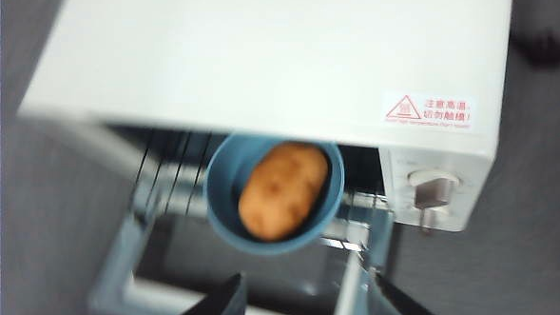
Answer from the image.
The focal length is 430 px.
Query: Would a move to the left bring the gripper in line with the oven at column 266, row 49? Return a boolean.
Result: true
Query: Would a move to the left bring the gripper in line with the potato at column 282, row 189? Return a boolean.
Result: true
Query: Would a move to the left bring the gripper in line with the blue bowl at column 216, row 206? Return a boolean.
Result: true
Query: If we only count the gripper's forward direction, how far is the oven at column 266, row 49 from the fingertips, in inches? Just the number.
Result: 8.3
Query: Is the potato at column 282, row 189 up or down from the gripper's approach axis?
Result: down
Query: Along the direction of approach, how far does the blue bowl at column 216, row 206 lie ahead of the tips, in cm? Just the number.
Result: 22.3
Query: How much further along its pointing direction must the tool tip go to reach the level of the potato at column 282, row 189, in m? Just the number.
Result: 0.209
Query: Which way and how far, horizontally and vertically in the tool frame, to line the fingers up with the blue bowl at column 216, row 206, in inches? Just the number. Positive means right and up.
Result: (-3.2, -2.5)
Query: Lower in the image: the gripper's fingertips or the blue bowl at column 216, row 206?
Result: the gripper's fingertips
